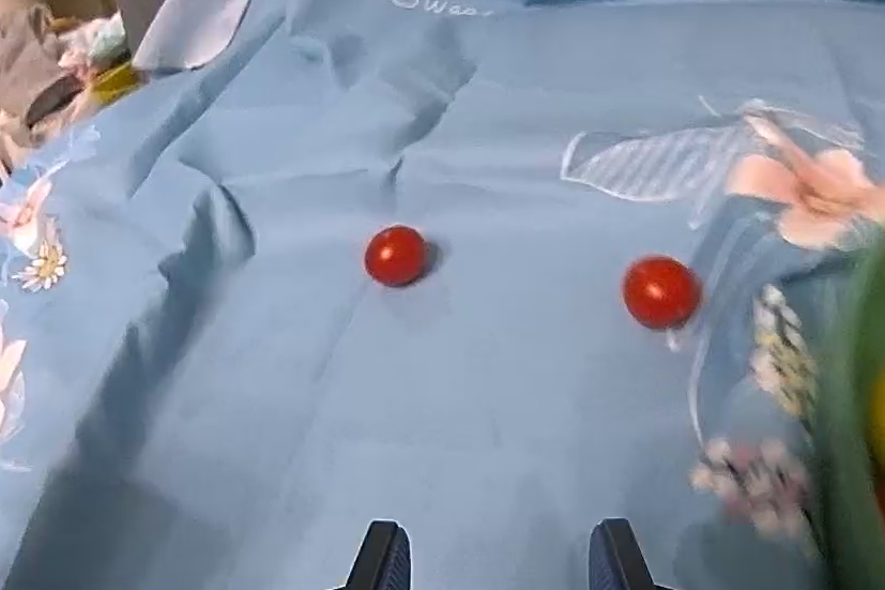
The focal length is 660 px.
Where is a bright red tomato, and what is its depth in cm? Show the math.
Location: (659, 293)
Endpoints: (632, 264), (686, 318)
Size in pixels = √((686 − 632)² + (318 − 264)²) = 76 px
Physical size ≈ 3.0 cm
Distance from the camera = focal length × physical size / size in pixels = 660 × 3.0 / 76 = 26.1 cm
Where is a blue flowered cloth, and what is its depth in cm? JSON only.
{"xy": [161, 390], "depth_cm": 28.1}
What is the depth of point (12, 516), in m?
0.25
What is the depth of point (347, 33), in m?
0.47
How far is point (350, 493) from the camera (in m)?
0.23
